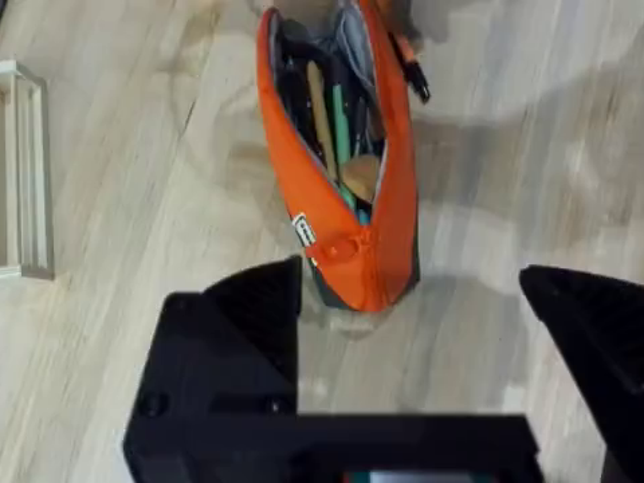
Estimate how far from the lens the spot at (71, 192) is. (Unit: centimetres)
42.0 centimetres
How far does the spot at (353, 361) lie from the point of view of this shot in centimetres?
37.8 centimetres
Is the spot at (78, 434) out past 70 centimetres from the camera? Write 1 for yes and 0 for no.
0
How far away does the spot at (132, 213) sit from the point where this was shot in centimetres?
41.2 centimetres
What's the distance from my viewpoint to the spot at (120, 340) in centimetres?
39.3 centimetres
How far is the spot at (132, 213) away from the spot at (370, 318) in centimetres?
21.9 centimetres
